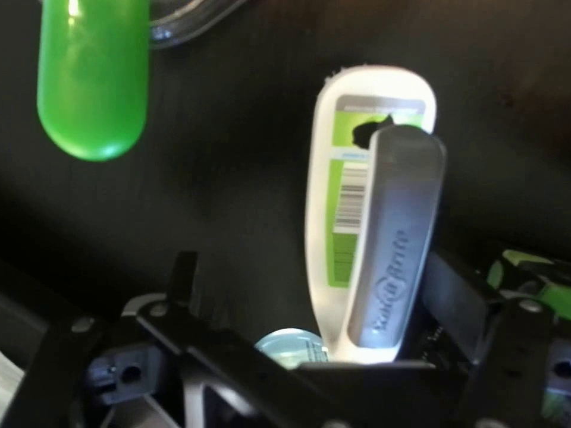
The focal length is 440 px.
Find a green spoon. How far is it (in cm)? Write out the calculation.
Position in the image: (93, 77)
Edge pixels: (37, 80), (147, 80)
Apparent span = 147 − 37 = 110 px
Actual span ≈ 2.2 cm
Depth = focal length × actual span / apparent span = 440 × 2.2 / 110 = 8.8 cm
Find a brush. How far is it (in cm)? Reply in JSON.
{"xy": [400, 238], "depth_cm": 11.9}
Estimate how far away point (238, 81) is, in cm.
16.8
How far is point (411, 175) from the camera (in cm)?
11.4
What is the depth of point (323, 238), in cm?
16.2
